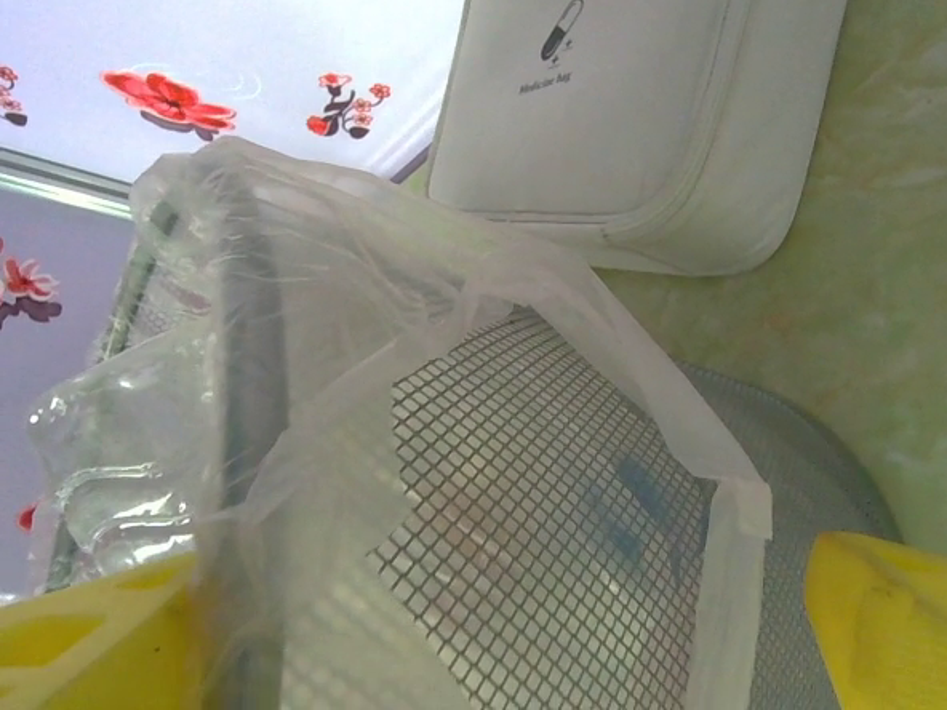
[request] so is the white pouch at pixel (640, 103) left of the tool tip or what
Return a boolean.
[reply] False
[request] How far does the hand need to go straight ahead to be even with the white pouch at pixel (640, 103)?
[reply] 25.8 cm
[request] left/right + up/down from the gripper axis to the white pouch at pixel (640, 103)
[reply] 6.0 cm right; 4.4 cm up
